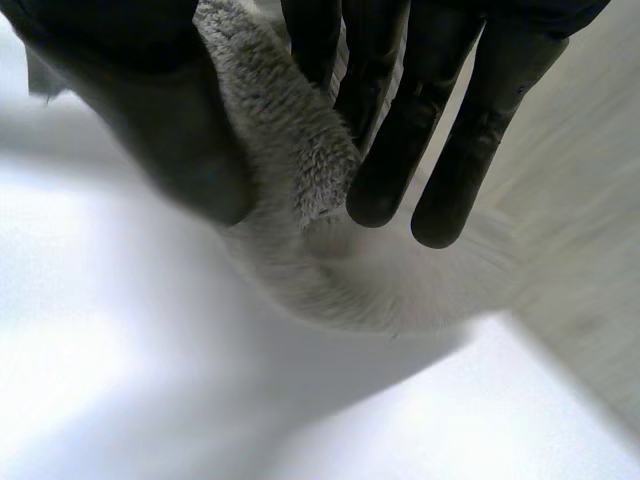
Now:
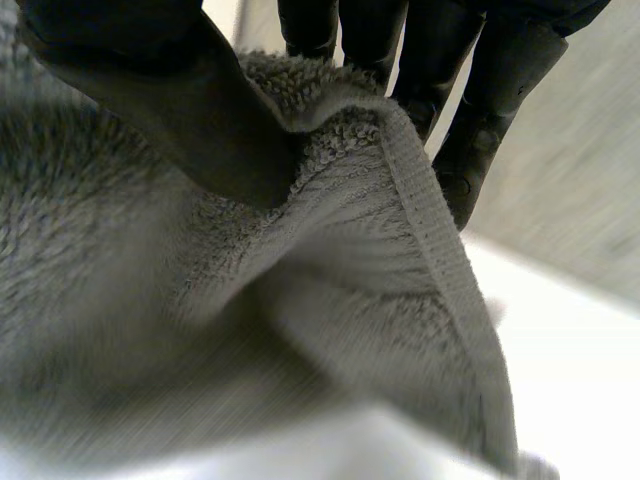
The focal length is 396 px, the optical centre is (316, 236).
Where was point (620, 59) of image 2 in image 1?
out of view
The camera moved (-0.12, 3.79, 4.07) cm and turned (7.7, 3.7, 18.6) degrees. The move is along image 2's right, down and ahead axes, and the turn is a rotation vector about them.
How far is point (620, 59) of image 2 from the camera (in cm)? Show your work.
Same point in image 1: out of view, so can't triangulate
Depth by eye ≈ 46.5 cm
